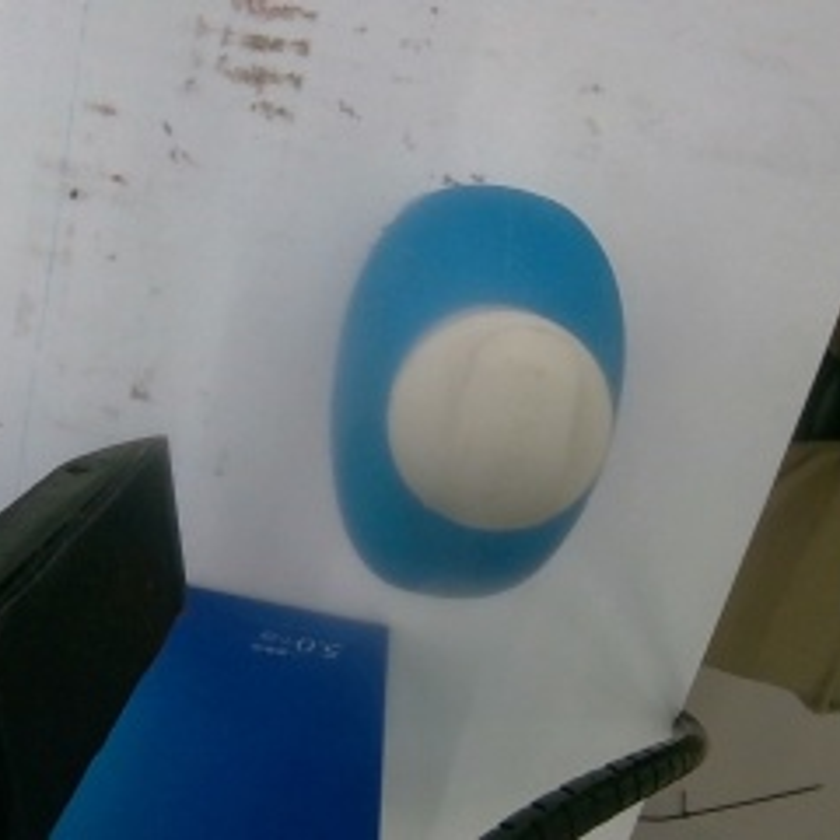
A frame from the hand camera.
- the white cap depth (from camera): 9.9 centimetres
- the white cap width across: 3.1 centimetres
